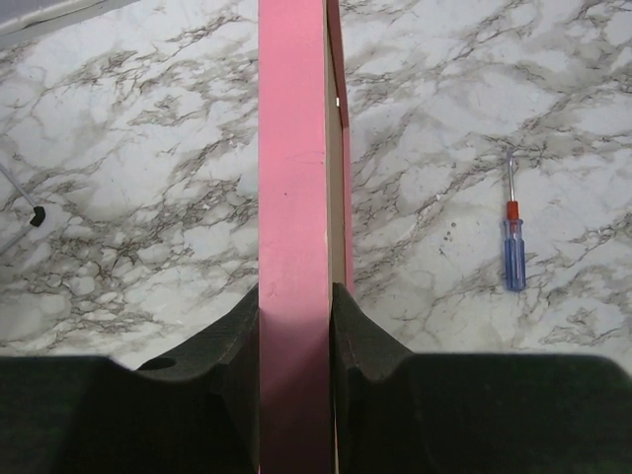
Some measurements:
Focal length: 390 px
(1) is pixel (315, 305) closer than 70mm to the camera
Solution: No
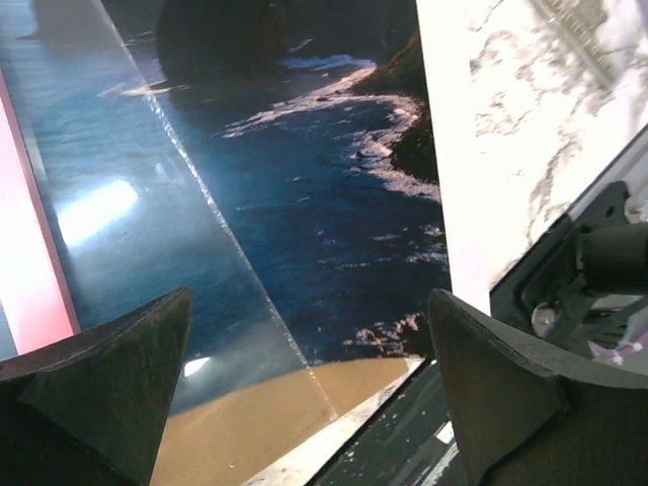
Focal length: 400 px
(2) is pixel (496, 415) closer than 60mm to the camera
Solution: No
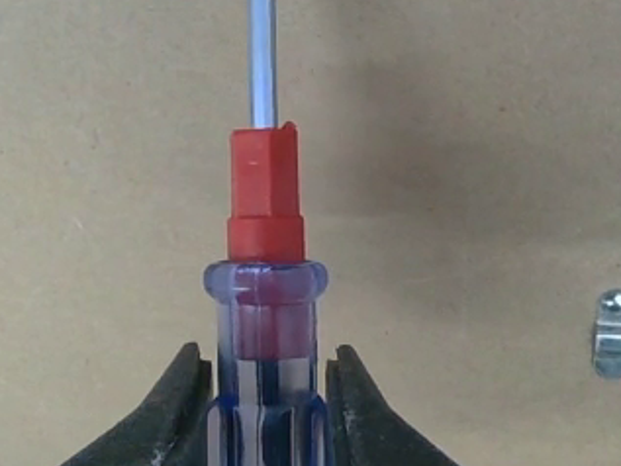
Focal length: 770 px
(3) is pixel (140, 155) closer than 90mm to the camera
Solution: No
